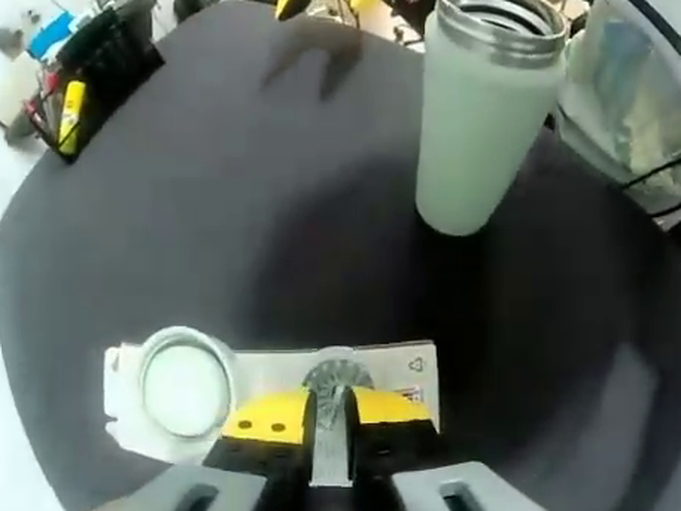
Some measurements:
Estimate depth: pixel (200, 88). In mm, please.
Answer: About 317 mm.
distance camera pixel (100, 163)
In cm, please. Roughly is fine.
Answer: About 30 cm.
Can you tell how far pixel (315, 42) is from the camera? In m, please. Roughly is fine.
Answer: About 0.32 m.
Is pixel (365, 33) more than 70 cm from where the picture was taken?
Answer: Nope.
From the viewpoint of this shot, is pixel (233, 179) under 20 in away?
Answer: Yep.
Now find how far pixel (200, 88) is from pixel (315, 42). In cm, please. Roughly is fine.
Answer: About 15 cm.
